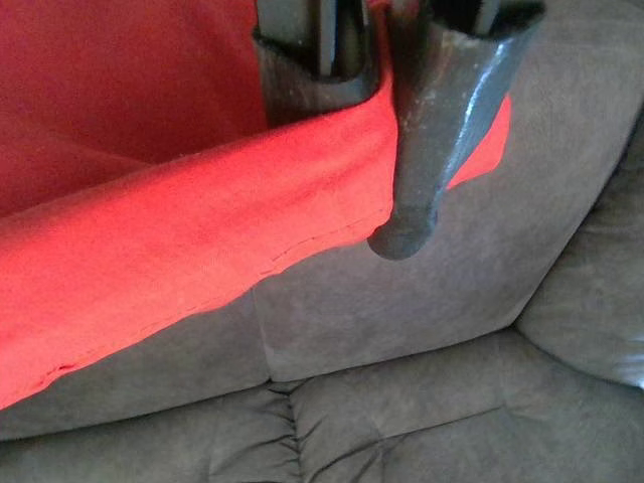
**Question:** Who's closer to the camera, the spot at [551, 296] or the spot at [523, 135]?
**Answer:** the spot at [523, 135]

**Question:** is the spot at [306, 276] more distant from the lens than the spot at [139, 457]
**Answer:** no

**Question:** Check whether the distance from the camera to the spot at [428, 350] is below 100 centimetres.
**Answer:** yes

